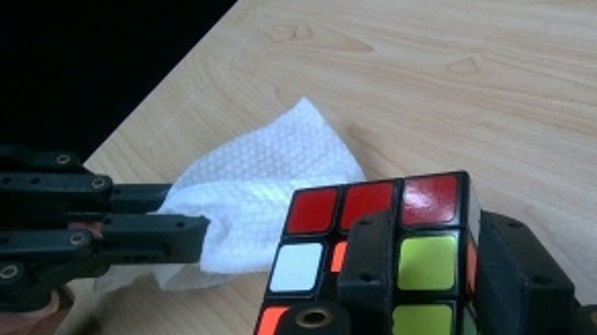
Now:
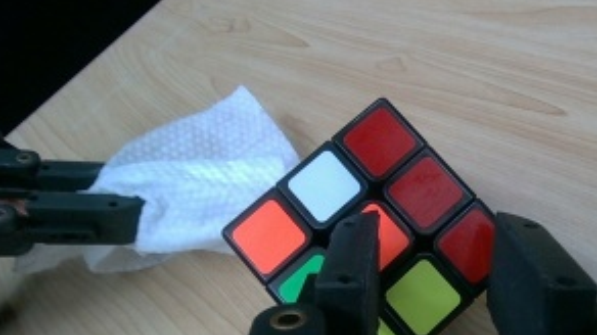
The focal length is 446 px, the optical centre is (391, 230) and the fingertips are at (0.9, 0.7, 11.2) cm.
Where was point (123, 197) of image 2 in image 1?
[189, 217]
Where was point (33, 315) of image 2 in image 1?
[115, 329]
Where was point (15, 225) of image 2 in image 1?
[92, 249]
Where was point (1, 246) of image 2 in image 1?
[80, 269]
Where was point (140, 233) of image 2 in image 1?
[204, 253]
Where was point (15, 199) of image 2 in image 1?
[92, 221]
